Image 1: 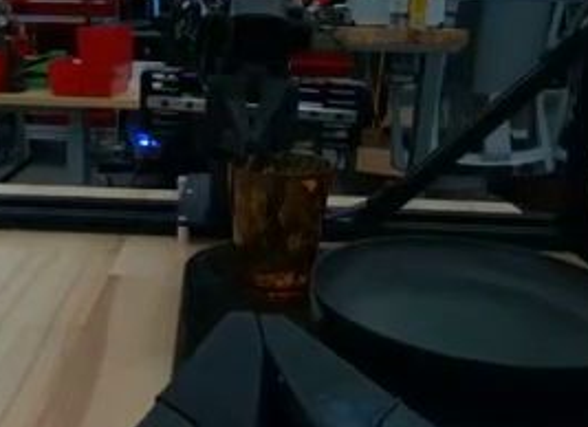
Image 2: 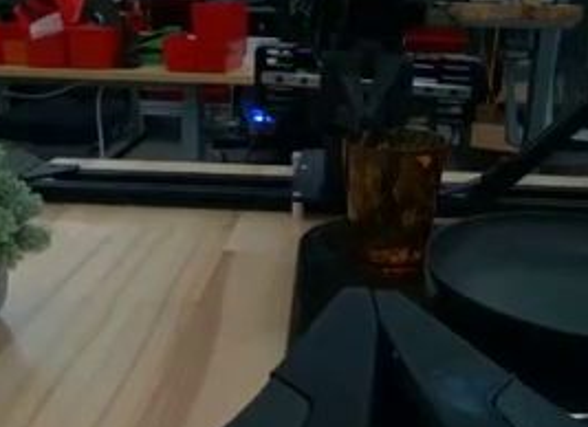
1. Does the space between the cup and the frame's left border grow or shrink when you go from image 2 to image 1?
shrink
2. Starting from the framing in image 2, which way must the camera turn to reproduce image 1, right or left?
right
